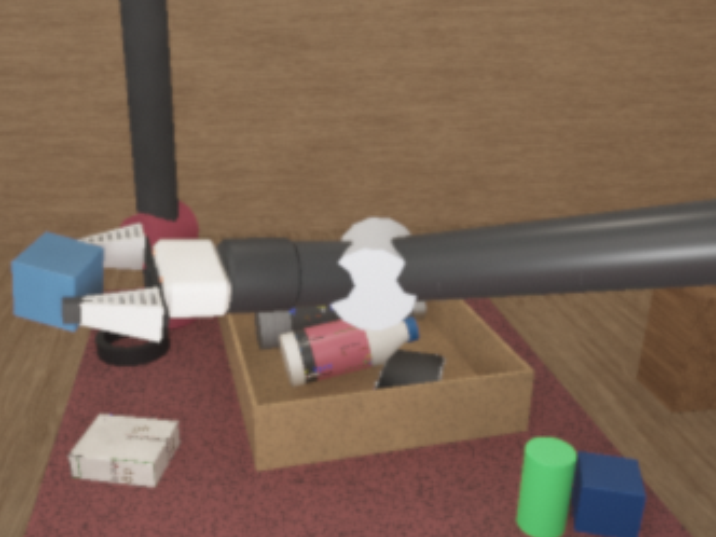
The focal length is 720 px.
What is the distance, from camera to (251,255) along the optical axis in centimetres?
49.6

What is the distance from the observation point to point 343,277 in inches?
20.66

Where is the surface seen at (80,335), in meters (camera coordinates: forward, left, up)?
(2.695, 1.073, -0.258)

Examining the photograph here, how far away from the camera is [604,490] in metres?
0.646

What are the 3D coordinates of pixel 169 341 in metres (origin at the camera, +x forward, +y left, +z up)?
(0.958, 0.258, -0.100)

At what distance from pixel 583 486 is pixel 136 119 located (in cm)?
66.9

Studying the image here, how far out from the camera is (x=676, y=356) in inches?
89.48

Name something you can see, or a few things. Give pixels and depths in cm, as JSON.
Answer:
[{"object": "cylinder", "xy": [546, 488], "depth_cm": 63.7}, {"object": "bottle", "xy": [341, 348], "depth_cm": 85.1}, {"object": "block", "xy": [607, 497], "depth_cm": 64.8}]

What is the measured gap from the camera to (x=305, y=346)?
0.845 metres

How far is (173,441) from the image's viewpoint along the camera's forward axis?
2.454ft

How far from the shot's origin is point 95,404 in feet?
2.731

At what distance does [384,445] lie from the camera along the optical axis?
30.07 inches
